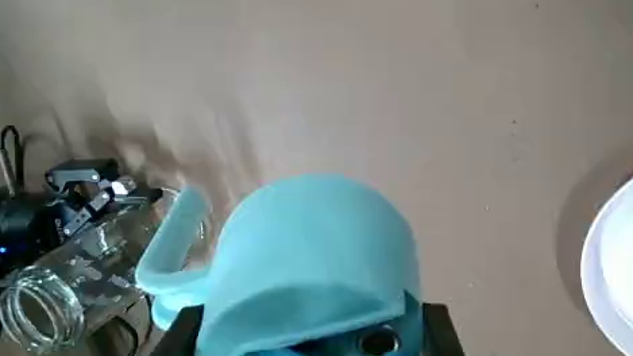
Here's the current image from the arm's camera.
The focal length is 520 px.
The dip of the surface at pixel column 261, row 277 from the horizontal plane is 71°.
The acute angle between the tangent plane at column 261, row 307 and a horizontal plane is 24°.
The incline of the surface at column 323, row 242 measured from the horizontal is 82°.
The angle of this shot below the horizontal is 59°.
